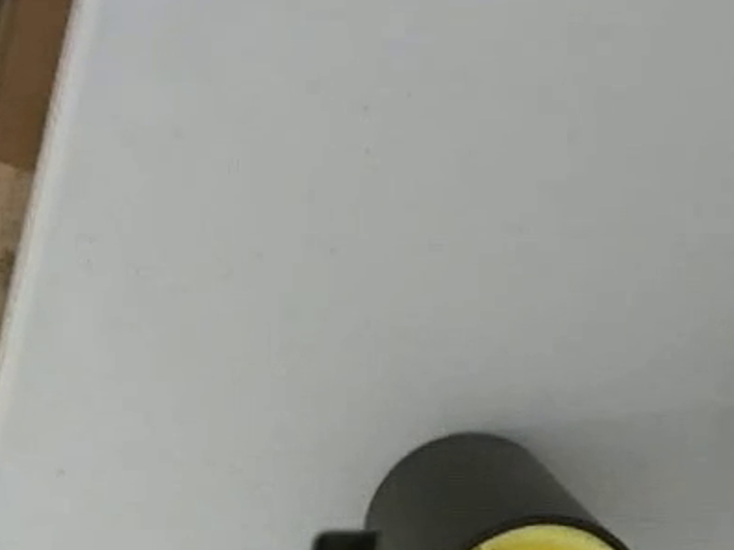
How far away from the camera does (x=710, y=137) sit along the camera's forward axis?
550 millimetres

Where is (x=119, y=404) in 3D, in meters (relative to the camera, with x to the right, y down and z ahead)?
(-0.094, 0.051, 0.534)

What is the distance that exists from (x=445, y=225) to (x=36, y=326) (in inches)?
6.27

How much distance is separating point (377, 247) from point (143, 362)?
100 mm

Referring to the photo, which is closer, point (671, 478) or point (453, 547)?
point (453, 547)

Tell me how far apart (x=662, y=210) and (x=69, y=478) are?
25.9cm

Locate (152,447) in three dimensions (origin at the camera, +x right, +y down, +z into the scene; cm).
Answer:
(-8.3, 6.8, 54.0)

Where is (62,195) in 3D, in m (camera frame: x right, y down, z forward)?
(-0.109, -0.028, 0.515)

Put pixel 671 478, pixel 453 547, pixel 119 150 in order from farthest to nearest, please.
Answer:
pixel 671 478 → pixel 119 150 → pixel 453 547

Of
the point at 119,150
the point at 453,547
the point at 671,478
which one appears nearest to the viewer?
the point at 453,547

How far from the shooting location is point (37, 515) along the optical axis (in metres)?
0.538

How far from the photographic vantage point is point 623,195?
1.800 feet

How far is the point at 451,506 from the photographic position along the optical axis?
19.49 inches

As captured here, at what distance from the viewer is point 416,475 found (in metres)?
0.536

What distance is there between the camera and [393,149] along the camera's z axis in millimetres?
531

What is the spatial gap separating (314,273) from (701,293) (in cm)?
16.3

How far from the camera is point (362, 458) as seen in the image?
55.4 cm

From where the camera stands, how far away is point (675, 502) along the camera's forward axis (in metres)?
0.582

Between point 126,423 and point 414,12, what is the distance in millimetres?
191

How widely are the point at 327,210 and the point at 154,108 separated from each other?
73mm

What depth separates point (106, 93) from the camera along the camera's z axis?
1.673 ft

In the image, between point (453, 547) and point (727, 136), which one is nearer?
point (453, 547)
